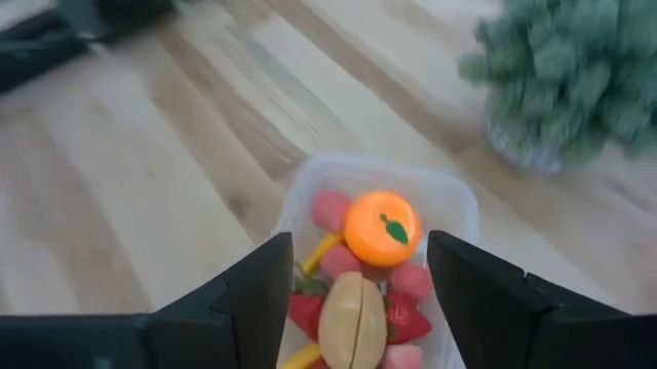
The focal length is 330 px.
I want to touch the strawberry at (409, 326). How should I move, in my own frame?
(A) left 4 cm, up 10 cm, forward 7 cm
(B) left 4 cm, down 10 cm, forward 7 cm
(C) right 4 cm, down 10 cm, forward 7 cm
(D) right 4 cm, up 10 cm, forward 7 cm
(C)
In 3D, how far are the fingertips from the tan toy potato at (352, 318)?
(A) 9 cm
(B) 45 cm
(C) 21 cm
(D) 4 cm
(A)
